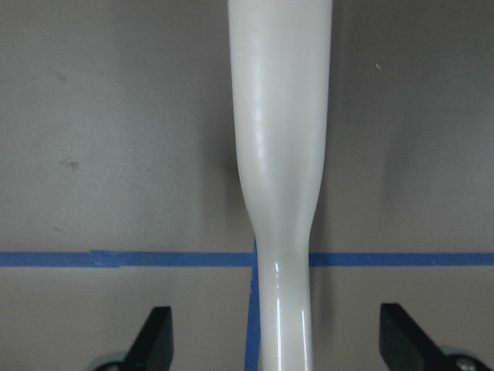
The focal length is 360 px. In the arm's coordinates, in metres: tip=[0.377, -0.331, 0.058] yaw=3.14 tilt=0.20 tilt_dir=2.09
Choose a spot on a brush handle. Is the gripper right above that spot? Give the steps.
Brush handle: pixel (280, 38)
Going straight down, the gripper lands at: (275, 317)
Offset right in the image ≈ 0.002 m
Offset up in the image ≈ 0.117 m
Image right, in the arm's axes = (cos(yaw), sin(yaw)) = (cos(3.14), sin(3.14)) = (-1.000, 0.002)
Image up, in the arm's axes = (-sin(yaw), cos(yaw)) = (-0.002, -1.000)
Move = offset right * image right + offset up * image up = 0.002 * (-1.000, 0.002) + 0.117 * (-0.002, -1.000) = (-0.002, -0.117) m
Goal = tip + move = (0.377, -0.331) + (-0.002, -0.117) = (0.375, -0.448) m
Length of the move = sqrt((-0.002)^2 + (-0.117)^2) = 0.117 m
Lined up (within 0.02 m)? 0.117 >= 0.02, so no
